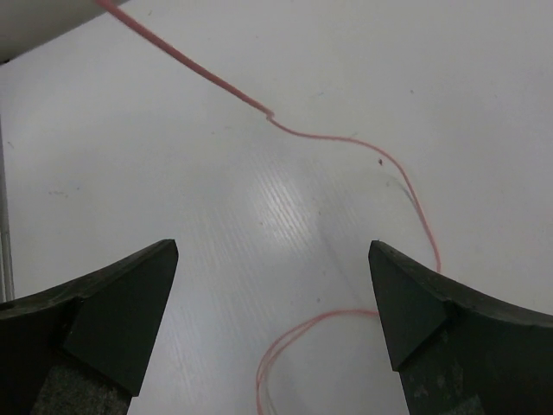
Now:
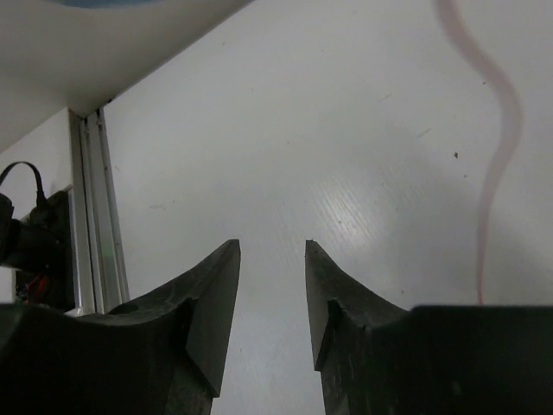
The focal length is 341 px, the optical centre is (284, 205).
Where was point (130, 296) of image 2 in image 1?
[15, 296]
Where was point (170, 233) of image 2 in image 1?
[71, 224]
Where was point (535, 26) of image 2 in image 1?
[460, 43]
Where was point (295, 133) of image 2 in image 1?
[222, 123]
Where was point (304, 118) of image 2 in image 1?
[232, 107]
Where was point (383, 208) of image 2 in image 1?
[305, 212]
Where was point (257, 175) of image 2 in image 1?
[177, 166]
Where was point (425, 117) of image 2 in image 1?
[354, 120]
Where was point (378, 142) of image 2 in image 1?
[307, 141]
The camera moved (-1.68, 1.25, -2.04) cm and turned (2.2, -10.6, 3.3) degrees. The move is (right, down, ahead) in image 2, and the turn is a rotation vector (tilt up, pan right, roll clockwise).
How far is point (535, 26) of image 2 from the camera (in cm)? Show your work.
Same point in image 1: (460, 43)
Lens distortion: small
With the camera's turn undone = (460, 43) rotated by (-2.2, 10.6, -3.3) degrees = (534, 28)
Disparity in y = 28 - 26 = 2 px, too small to triangulate
Estimated depth ≈ 34.1 cm
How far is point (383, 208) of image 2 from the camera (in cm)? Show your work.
Same point in image 1: (305, 212)
Lens distortion: small
With the camera's turn undone = (305, 212) rotated by (-2.2, 10.6, -3.3) degrees = (371, 222)
Disparity in y = 222 - 208 = 14 px
Pixels from centre = 222 - 205 = 17 px
Depth = (focal length · move down - pixels from centre · move ahead) / disparity = (341 · 1.25 - 17 · (-2.04)) / 14 = (426.25 - (-34.68)) / 14 = 460.93 / 14 = 32.9 cm
